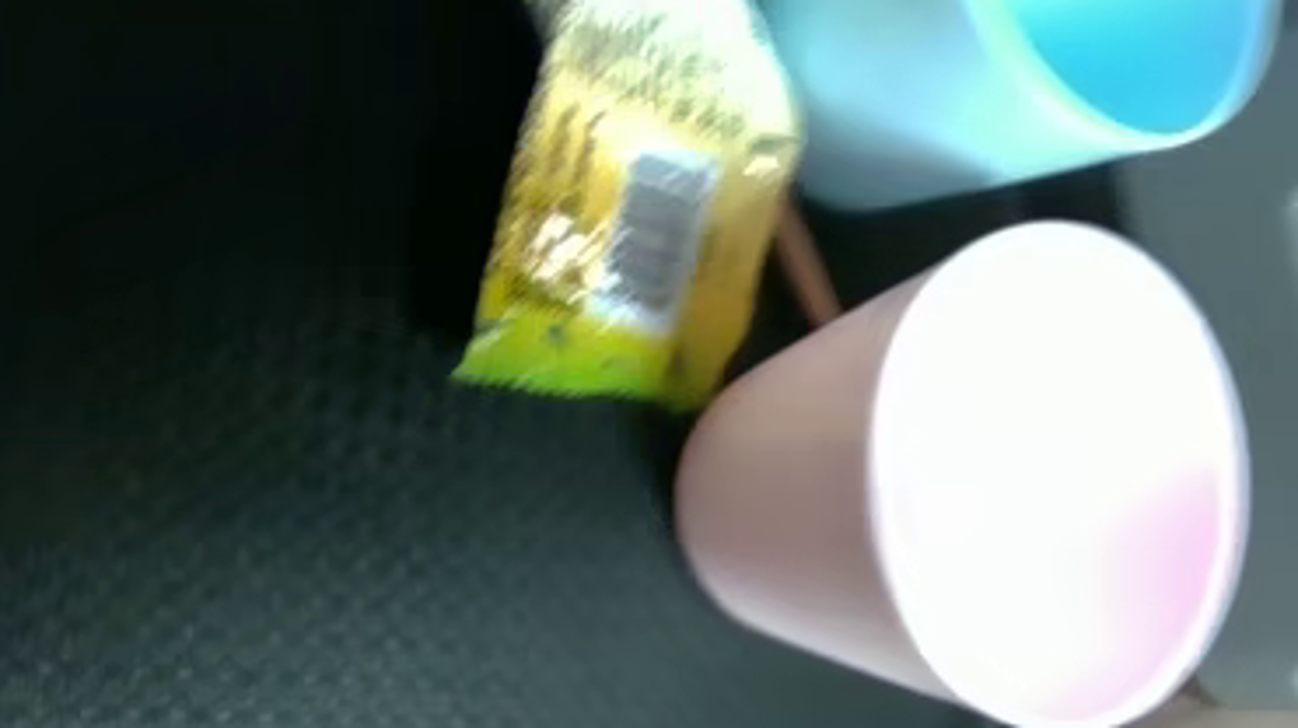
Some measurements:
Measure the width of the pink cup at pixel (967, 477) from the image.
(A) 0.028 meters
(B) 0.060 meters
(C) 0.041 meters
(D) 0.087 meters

D

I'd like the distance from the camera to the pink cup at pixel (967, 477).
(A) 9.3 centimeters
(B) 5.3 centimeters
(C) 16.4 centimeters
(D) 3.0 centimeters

C

